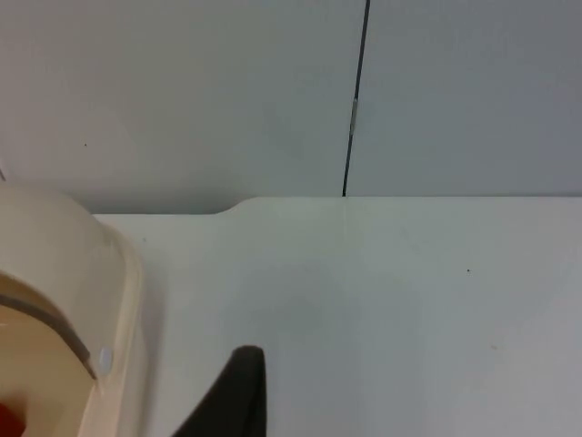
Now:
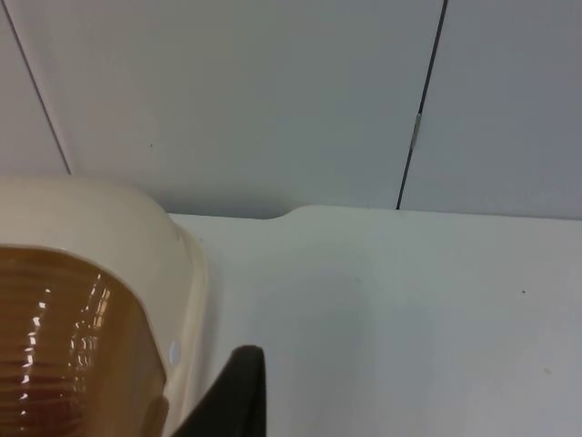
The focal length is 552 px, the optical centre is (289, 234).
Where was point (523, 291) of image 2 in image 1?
[468, 270]
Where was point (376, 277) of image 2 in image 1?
[323, 266]
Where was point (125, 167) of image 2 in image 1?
[61, 169]
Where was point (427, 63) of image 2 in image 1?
[358, 48]
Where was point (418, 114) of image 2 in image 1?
[354, 99]
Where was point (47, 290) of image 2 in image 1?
out of view
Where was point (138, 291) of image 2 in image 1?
[56, 300]
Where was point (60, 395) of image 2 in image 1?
out of view
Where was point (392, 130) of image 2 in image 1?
[330, 117]
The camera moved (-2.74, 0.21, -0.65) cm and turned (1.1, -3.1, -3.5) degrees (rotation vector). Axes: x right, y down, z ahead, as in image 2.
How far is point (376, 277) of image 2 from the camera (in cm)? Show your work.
In image 1: (323, 266)
Lens distortion: small
Without the rotation = (323, 266) rotated by (-1.1, 3.1, 3.5) degrees = (351, 280)
Disparity in x = 351 - 376 = -25 px
Pixels from centre = 351 - 289 = 62 px
Depth = (focal length * move right - pixels from centre * move ahead) / disparity = (552 * (-2.74) - 62 * (-0.65)) / (-25) = (-1512.48 - (-40.3)) / (-25) = -1472.18 / (-25) = 58.9 cm
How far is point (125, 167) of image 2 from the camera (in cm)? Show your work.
In image 1: (61, 169)
Lens distortion: small
Without the rotation = (61, 169) rotated by (-1.1, 3.1, 3.5) degrees = (100, 168)
Disparity in x = 100 - 125 = -25 px
Pixels from centre = 100 - 289 = -189 px
Depth = (focal length * move right - pixels from centre * move ahead) / disparity = (552 * (-2.74) - (-189) * (-0.65)) / (-25) = (-1512.48 - 122.85) / (-25) = -1635.33 / (-25) = 65.4 cm
